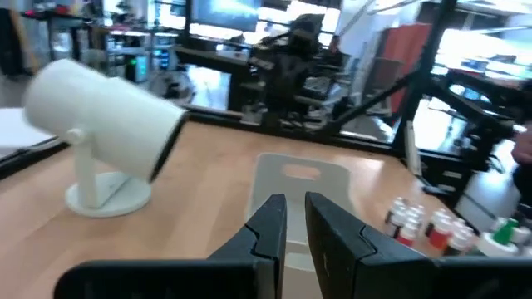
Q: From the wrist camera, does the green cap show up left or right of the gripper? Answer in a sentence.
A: In this image, the green cap sits on the gripper's right.
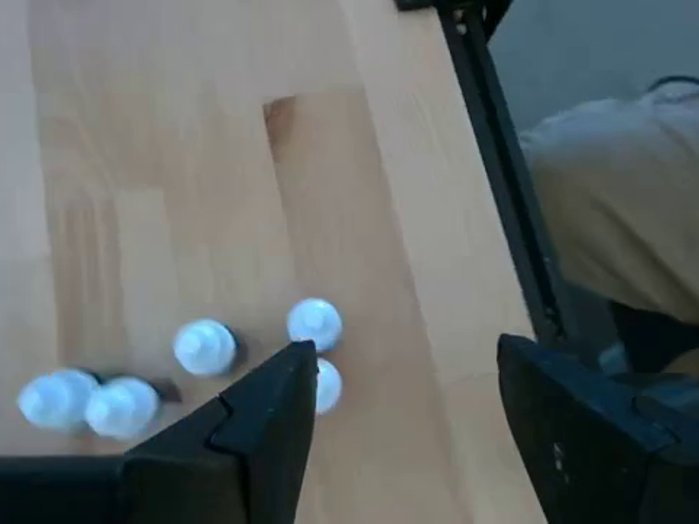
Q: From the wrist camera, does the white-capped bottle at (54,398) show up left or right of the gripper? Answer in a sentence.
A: In this image, the white-capped bottle at (54,398) sits on the gripper's left.
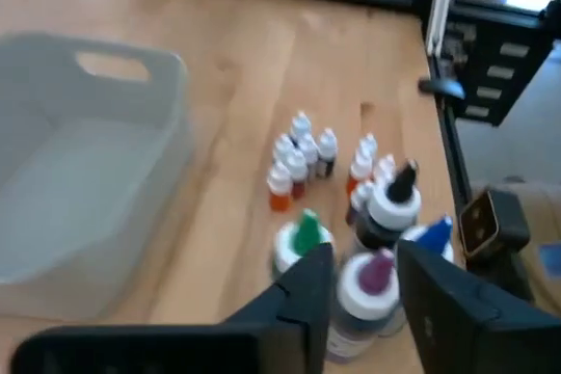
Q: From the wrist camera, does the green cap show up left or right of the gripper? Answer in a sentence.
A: In this image, the green cap sits on the gripper's left.
